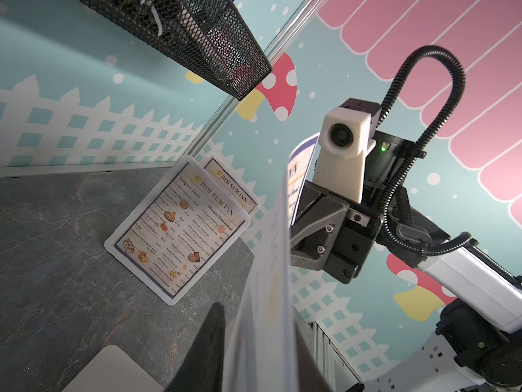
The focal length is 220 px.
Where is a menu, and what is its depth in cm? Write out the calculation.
Location: (180, 230)
Opposite edges: (138, 276), (219, 186)
Apparent span = √((219 − 138)² + (276 − 186)²) = 121 px
True span ≈ 21.7 cm
Distance from the camera = focal length × true span / apparent span = 220 × 21.7 / 121 = 39.5 cm
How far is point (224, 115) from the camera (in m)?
0.776
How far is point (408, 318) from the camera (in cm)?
68.0
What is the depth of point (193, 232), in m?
0.401
